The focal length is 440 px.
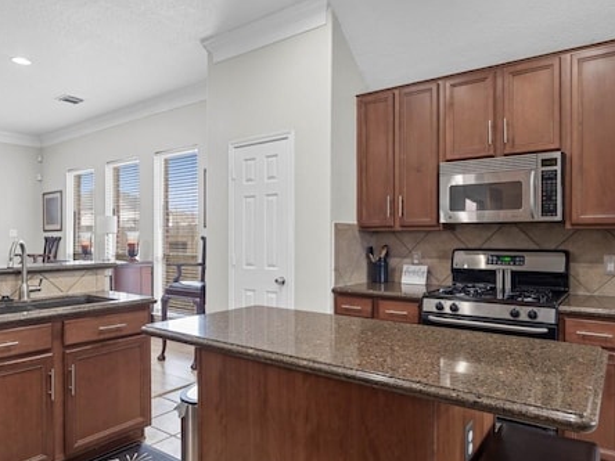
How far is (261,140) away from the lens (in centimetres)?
381

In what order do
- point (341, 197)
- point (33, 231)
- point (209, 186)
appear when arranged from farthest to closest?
point (33, 231)
point (209, 186)
point (341, 197)

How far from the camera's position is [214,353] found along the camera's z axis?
1.64 metres

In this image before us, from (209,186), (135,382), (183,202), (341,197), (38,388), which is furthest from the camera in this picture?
(183,202)

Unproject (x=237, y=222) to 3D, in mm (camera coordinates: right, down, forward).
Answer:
(-613, -71, 3962)

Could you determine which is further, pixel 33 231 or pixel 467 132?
pixel 33 231

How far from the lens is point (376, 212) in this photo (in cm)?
358

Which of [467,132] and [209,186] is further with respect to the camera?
[209,186]

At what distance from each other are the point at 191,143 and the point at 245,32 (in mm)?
2009

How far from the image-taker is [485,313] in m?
2.72

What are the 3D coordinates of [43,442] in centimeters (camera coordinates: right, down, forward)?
(-139, 112, 239)

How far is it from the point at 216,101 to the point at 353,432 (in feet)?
11.6

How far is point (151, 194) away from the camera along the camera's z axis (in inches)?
238

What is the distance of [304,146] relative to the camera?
3538mm

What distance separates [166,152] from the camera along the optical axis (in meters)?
5.90

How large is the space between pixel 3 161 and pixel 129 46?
16.3 feet

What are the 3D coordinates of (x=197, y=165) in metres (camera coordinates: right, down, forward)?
(-1.36, -0.81, 5.60)

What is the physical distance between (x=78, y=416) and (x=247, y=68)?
2934 millimetres

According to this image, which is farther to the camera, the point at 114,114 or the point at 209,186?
the point at 114,114

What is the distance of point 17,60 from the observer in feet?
15.5

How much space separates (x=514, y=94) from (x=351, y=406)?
8.31 feet

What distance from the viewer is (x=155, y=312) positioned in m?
6.36

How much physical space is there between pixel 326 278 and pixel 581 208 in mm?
1802
